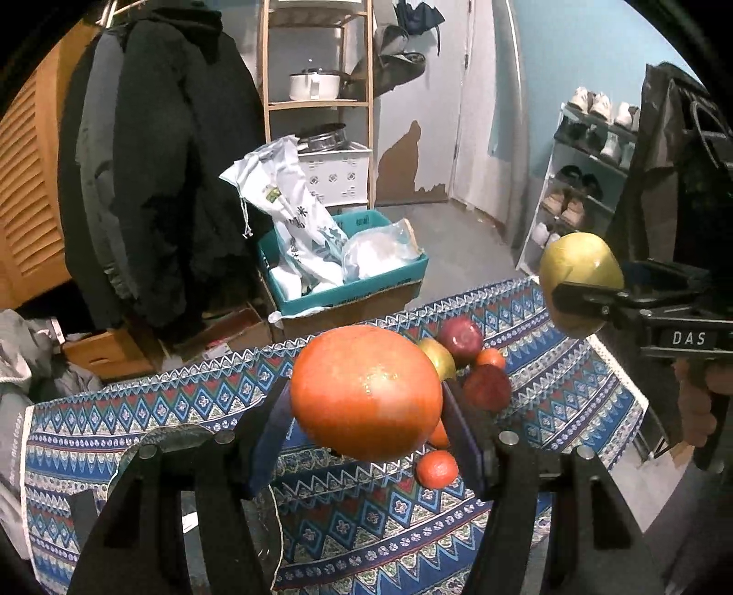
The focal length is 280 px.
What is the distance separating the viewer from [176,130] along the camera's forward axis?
349mm

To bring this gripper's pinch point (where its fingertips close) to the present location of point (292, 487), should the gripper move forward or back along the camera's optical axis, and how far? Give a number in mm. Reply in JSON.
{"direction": "forward", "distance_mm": 116}

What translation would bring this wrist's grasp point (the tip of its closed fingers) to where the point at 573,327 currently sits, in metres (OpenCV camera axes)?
(0.132, -0.023, 0.011)

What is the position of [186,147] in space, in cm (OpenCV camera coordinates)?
(-33.3, -30.3, 38.3)

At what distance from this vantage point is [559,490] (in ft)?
0.182

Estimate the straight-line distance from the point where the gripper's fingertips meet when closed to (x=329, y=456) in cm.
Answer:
21.0

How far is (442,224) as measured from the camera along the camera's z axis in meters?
1.599

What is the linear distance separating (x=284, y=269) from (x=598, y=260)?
1.942ft

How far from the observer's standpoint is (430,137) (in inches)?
59.98

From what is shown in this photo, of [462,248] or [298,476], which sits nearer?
[298,476]

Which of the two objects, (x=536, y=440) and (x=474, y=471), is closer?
(x=474, y=471)

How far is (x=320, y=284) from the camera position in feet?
1.973

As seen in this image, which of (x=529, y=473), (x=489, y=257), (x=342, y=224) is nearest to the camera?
(x=529, y=473)

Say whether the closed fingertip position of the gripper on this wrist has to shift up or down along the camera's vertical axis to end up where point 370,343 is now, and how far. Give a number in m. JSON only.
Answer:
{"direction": "up", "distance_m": 0.022}

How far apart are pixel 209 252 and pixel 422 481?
59.5cm

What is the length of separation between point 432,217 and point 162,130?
1583 millimetres

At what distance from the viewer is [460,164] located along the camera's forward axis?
1.681m

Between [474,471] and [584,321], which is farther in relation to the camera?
[584,321]

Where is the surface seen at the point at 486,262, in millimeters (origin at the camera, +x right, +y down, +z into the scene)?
(625, -239, 1331)

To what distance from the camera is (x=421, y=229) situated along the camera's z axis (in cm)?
153.7

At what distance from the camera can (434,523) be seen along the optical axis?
0.236 m

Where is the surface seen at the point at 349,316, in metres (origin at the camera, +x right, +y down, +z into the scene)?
(-0.033, 0.015, 0.609)

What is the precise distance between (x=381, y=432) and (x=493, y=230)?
1.807 metres

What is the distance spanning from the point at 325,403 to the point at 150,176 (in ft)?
1.670

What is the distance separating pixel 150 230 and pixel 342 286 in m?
0.391

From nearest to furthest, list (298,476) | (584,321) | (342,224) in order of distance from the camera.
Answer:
(584,321)
(298,476)
(342,224)

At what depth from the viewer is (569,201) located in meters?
0.901
